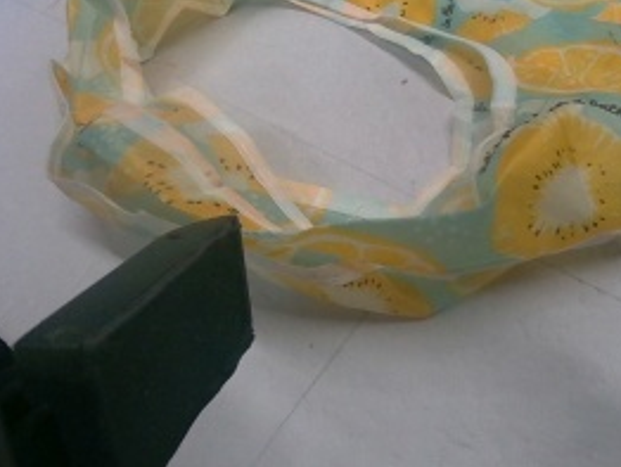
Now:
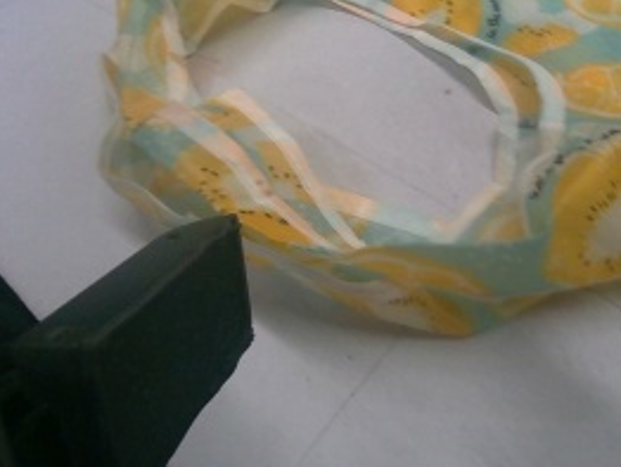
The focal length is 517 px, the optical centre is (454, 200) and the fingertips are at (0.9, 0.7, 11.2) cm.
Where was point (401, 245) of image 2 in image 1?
[347, 223]
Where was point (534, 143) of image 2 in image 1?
[487, 124]
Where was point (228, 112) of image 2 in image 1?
[178, 109]
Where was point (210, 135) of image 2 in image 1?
[157, 130]
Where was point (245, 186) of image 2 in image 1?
[193, 177]
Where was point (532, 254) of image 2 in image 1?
[478, 225]
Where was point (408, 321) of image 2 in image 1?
[366, 305]
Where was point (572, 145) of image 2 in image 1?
[520, 120]
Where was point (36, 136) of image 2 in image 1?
out of view
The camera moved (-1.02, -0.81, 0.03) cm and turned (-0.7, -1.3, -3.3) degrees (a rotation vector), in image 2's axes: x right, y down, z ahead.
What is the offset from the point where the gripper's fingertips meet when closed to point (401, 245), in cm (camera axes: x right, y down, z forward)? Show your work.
In image 1: (347, 223)
Lens distortion: small
Without the rotation = (347, 223) rotated by (0.7, 1.3, 3.3) degrees = (358, 211)
Parallax in x = 358 − 401 = -43 px
Pixels from centre = 358 − 454 = -96 px
Depth = (focal length × move right − pixels from centre × move ahead) ÷ parallax = (517 × (-1.02) − (-96) × 0.03) ÷ (-43) = (-527.34 − (-2.88)) ÷ (-43) = -524.46 ÷ (-43) = 12.2 cm
Right of the camera = (x − centre x) × depth ÷ focal length = (401 − 454) × 12.2 ÷ 517 = -1.3 cm
Down from the camera = (y − centre y) × depth ÷ focal length = (245 − 200) × 12.2 ÷ 517 = 1.1 cm
From the fingertips = (right, down, depth) − fingertips = (-1.3, 1.1, 12.2) − (0.9, 0.7, 11.2) = (-2.2, 0.4, 1.0) cm
If I closed now, would that point be between the fingertips? maybe
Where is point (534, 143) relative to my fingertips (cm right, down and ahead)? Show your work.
In image 1: (487, 124)
Lens distortion: small
Without the rotation = (487, 124) rotated by (0.7, 1.3, 3.3) degrees = (503, 120)
Parallax in x = 503 − 534 = -31 px
Pixels from centre = 503 − 454 = 49 px
Depth = (focal length × move right − pixels from centre × move ahead) ÷ parallax = (517 × (-1.02) − 49 × 0.03) ÷ (-31) = (-527.34 − 1.47) ÷ (-31) = -528.81 ÷ (-31) = 17.1 cm
Right of the camera = (x − centre x) × depth ÷ focal length = (534 − 454) × 17.1 ÷ 517 = 2.6 cm
Down from the camera = (y − centre y) × depth ÷ focal length = (143 − 200) × 17.1 ÷ 517 = -1.9 cm
From the fingertips = (right, down, depth) − fingertips = (2.6, -1.9, 17.1) − (0.9, 0.7, 11.2) = (1.7, -2.6, 5.9) cm
If I closed now, would that point be between the fingertips? no
